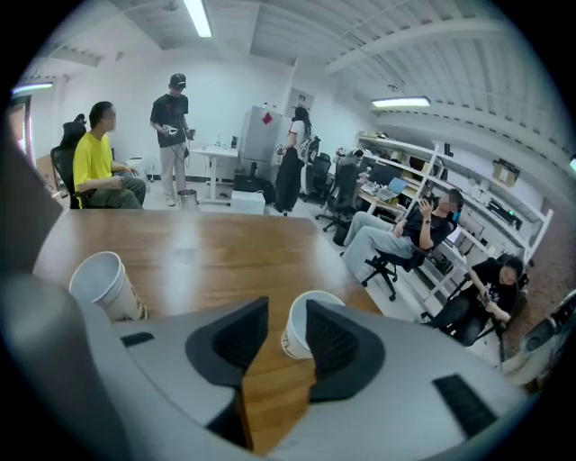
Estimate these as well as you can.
Prompt: How far does point (377, 117) lie from the point of view of this shot? Report lengths in centimeters.
Response: 253

Prompt: Report the depth value at point (209, 190). Report lengths in centimeters.
Response: 223

Prompt: Judging from the image, how far is point (258, 217) from point (209, 190)? Report lengths in centimeters.
Response: 233

Prompt: please estimate depth for point (258, 217)
Report lengths in centimeters.
Response: 44

